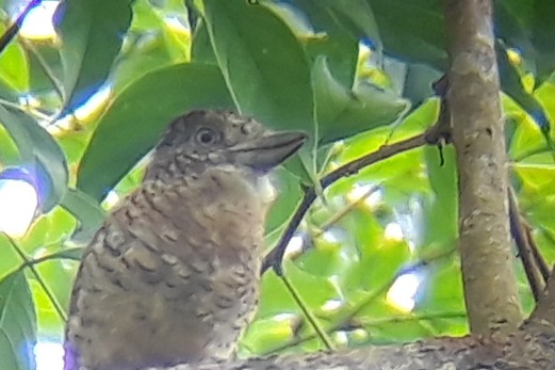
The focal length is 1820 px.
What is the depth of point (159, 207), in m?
0.930
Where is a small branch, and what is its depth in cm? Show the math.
Pixel: (349, 171)
Endpoints: (262, 259), (446, 109)
Span in pixels = sqrt((446 - 262)^2 + (259 - 109)^2) = 237 px
Physical span ≈ 9.2 cm
Depth = focal length * physical span / span in pixels = 1820 * 9.2 / 237 = 70.6 cm
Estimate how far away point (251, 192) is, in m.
0.930
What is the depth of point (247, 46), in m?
0.657
